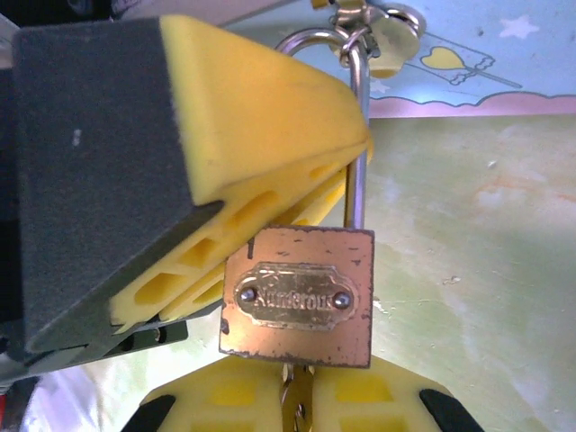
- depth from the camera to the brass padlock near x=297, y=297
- The brass padlock near x=297, y=297 is at a depth of 62 millimeters.
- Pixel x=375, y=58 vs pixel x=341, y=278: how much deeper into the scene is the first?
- Pixel x=375, y=58 is more remote from the camera than pixel x=341, y=278 by 30 millimeters.
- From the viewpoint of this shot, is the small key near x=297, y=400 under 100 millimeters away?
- yes
